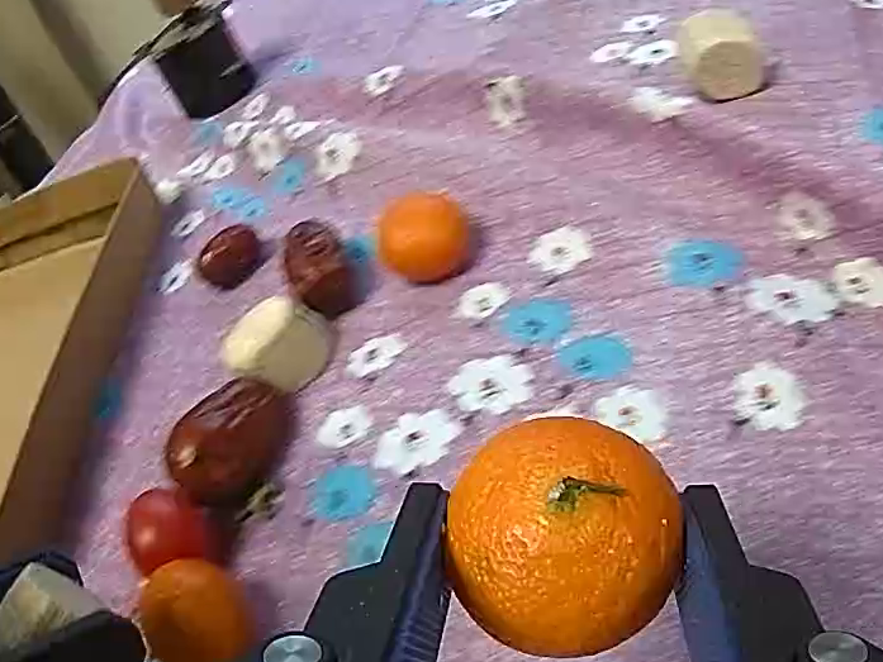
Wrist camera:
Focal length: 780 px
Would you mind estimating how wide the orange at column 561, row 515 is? 3.4 centimetres
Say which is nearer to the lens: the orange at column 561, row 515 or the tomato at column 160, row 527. The nearer one is the orange.
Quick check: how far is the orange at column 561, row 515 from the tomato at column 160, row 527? My estimate is 15.6 centimetres.
